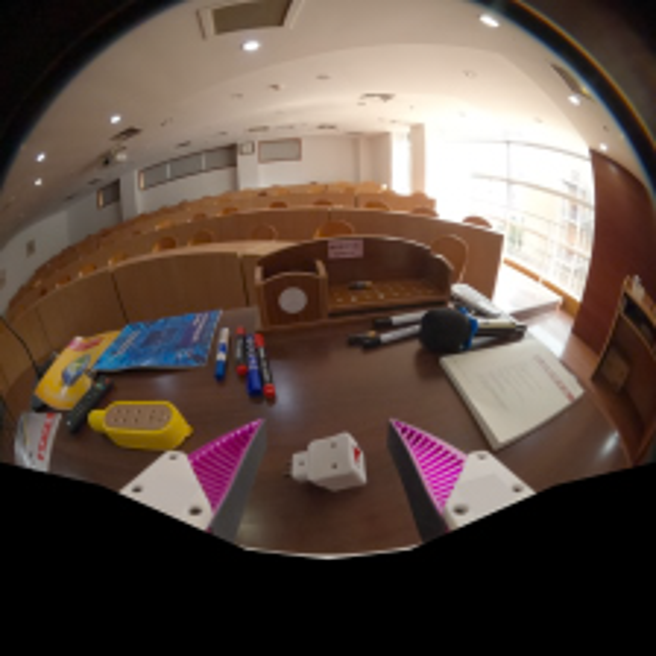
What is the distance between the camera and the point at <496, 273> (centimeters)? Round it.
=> 201
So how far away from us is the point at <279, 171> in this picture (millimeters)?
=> 5735
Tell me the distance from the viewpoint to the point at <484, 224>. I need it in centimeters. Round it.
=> 226
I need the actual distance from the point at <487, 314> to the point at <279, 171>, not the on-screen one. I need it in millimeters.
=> 6823
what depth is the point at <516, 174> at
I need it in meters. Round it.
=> 2.76
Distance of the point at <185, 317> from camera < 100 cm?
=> yes
